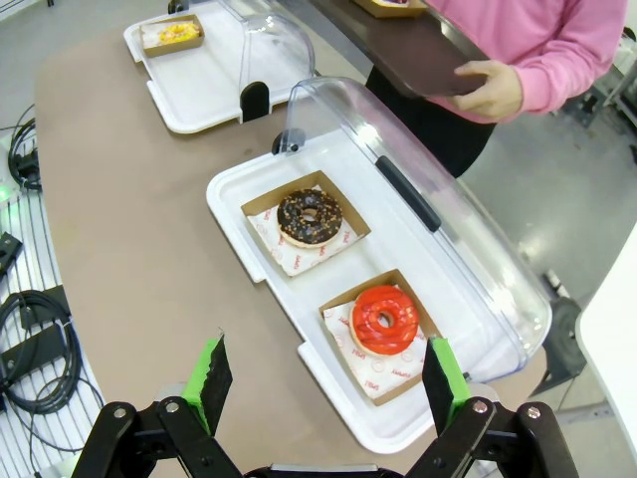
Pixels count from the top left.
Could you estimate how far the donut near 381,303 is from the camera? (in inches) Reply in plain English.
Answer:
Looks like 17.9 inches.
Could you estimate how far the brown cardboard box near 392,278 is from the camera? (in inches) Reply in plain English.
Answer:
Looks like 19.1 inches.
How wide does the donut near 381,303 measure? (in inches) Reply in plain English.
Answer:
Something like 3.6 inches.
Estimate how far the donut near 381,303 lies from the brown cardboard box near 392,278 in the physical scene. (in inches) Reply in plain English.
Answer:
Approximately 1.9 inches.
